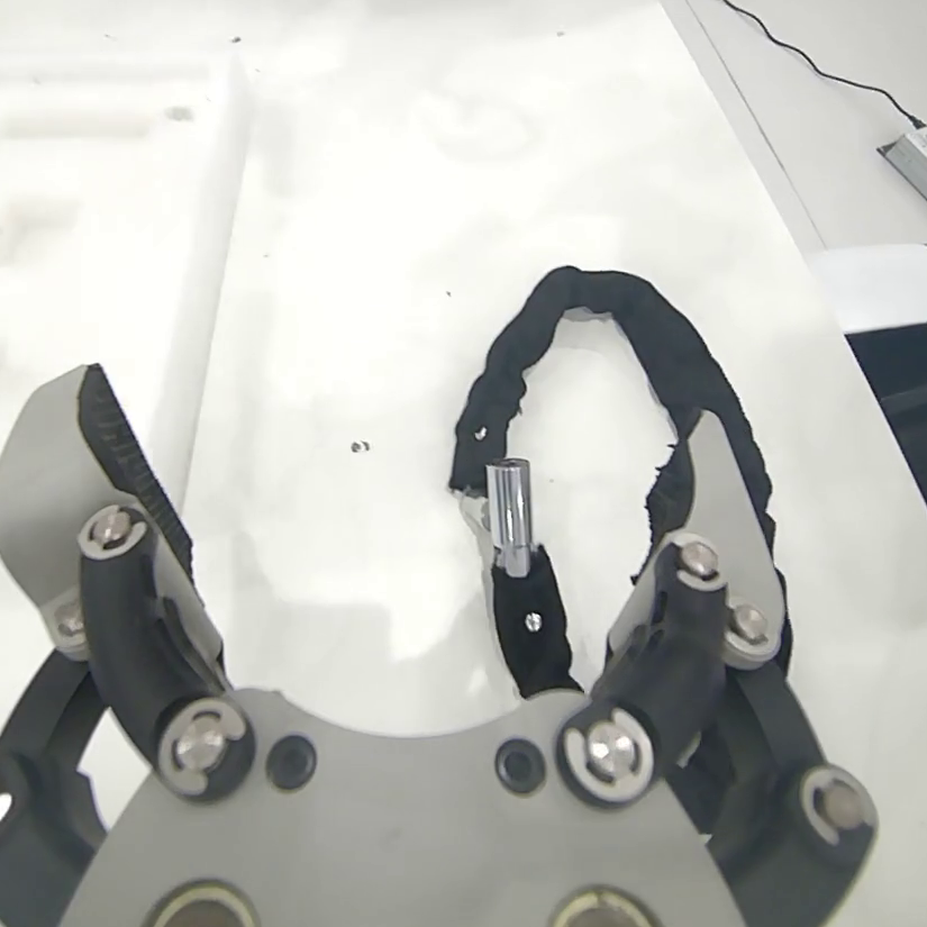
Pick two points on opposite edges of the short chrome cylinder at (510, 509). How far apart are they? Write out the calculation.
Real size ~ 5.0 cm
Edge pixels: (505, 458), (517, 578)
Apparent size = sqrt((517 - 505)**2 + (578 - 458)**2) = 121 px
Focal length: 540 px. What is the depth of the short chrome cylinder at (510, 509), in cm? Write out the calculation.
Depth = focal length * real size / apparent size = 540 * 5.0 / 121 = 22.3 cm
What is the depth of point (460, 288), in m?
0.32
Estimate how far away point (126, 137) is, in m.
0.32
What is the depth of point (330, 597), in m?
0.24
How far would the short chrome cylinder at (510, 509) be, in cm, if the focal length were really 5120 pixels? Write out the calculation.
Depth = focal length * real size / apparent size = 5120 * 5.0 / 121 = 211.6 cm
